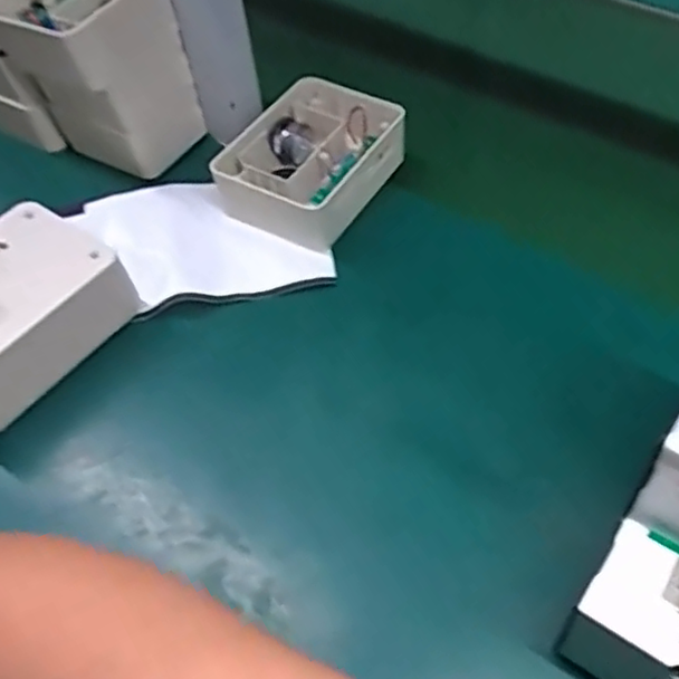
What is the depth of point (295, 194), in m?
0.580
